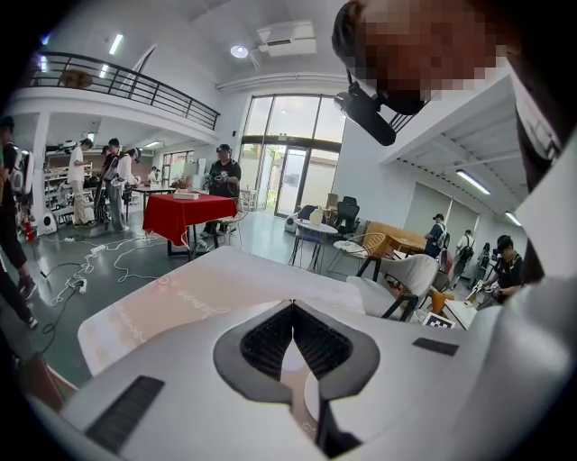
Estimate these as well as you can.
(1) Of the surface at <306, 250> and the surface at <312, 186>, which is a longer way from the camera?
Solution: surface at <312, 186>
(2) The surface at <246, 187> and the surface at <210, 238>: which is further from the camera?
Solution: surface at <246, 187>
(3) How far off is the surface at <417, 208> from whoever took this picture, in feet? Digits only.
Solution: 10.0
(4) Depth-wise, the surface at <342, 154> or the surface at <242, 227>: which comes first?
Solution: surface at <242, 227>
